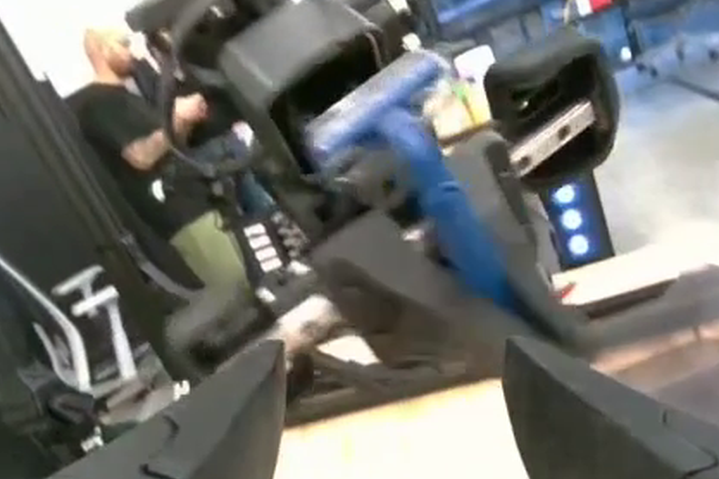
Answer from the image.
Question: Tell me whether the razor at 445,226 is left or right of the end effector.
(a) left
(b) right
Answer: b

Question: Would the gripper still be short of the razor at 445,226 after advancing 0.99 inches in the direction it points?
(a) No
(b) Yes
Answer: b

